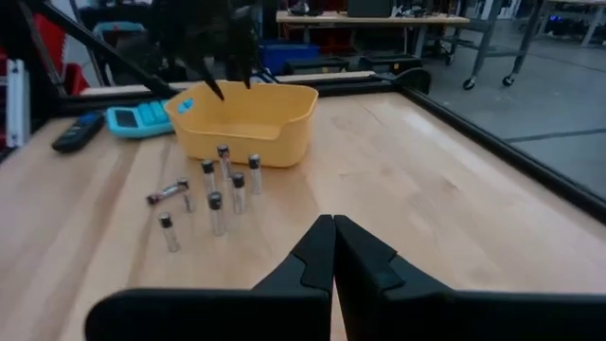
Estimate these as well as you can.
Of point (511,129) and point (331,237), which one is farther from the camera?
point (511,129)

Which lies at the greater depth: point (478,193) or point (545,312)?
point (478,193)

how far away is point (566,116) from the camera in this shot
2.514 m

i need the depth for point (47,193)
0.370 m

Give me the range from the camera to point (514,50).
3.088 m

